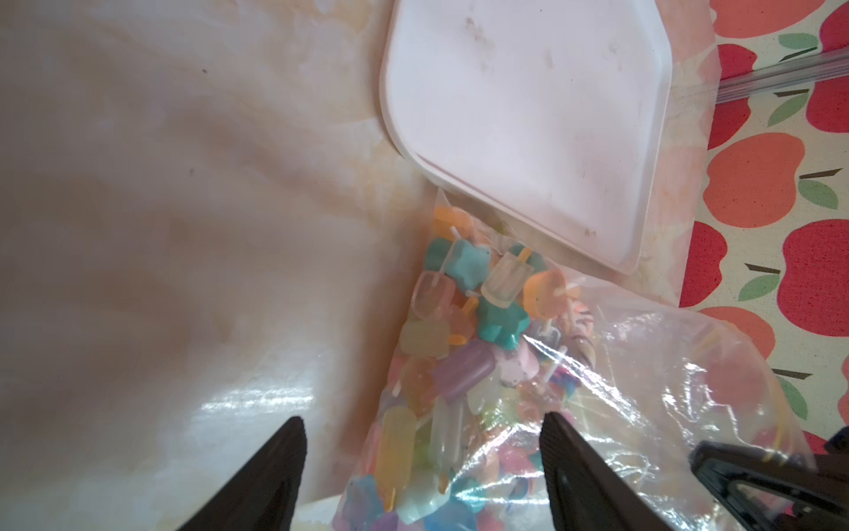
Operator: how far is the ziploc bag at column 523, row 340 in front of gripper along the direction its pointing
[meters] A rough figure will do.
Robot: Approximately 0.05 m
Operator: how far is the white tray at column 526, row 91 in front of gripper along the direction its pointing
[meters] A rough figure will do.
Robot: Approximately 0.18 m
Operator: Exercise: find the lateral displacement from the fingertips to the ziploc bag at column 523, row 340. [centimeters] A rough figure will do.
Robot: Right: 5 cm
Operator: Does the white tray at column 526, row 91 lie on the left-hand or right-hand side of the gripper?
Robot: Right
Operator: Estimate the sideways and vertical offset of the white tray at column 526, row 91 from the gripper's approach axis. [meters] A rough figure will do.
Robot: Right: 0.08 m, up: 0.09 m
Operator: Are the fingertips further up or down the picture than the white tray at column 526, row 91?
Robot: Down
